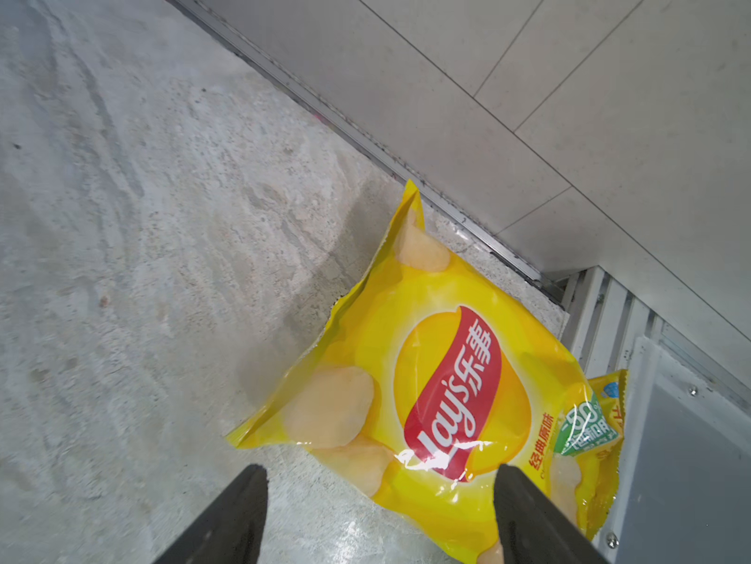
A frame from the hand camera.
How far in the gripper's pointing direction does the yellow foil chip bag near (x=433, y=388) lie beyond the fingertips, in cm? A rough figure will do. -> 6
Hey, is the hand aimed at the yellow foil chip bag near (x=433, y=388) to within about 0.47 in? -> No.
